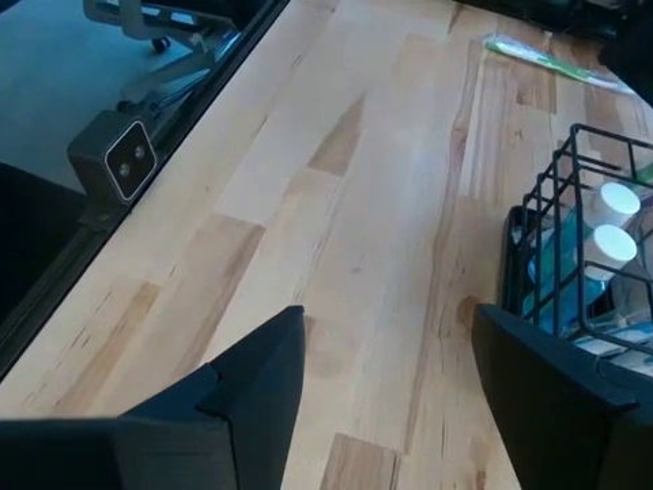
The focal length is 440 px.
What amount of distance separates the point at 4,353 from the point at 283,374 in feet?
0.812

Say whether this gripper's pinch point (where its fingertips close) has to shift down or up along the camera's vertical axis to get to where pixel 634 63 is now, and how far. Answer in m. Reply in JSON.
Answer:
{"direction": "up", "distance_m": 0.120}

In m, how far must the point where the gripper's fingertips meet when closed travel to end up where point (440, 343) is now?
0.193

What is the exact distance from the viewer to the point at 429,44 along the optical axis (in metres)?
0.489

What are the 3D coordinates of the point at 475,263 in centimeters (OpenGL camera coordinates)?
(11.2, -1.4, -32.5)

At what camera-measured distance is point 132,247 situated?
306mm

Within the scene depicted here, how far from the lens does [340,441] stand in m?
0.247

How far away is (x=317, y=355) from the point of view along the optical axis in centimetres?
27.5

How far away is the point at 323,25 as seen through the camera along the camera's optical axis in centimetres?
48.9

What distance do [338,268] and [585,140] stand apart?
299 mm

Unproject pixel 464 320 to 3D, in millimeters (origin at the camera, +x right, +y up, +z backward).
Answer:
(95, -52, -298)

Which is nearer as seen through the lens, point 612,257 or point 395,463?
point 612,257

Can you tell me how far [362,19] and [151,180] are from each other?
0.318 meters

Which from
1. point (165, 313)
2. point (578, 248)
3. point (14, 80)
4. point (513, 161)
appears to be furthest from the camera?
point (14, 80)

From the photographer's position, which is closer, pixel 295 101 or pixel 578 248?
pixel 578 248

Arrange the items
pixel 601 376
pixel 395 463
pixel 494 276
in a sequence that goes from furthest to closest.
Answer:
pixel 494 276, pixel 395 463, pixel 601 376

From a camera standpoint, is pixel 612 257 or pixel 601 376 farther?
pixel 612 257

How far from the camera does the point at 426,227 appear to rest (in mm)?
341

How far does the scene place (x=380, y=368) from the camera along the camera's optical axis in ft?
0.897

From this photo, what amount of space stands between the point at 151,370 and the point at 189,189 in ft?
0.454

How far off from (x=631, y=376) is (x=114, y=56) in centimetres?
201.8

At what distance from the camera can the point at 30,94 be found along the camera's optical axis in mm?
1581

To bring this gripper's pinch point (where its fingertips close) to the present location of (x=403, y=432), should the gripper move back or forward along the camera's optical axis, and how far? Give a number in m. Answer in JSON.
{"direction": "forward", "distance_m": 0.145}

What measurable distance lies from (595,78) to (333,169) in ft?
1.142

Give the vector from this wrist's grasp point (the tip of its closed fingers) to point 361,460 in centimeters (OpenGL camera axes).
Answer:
(0.2, -10.1, -13.5)

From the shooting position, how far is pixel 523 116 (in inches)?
17.08

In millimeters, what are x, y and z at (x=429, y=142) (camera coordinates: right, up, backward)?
(94, 93, -397)
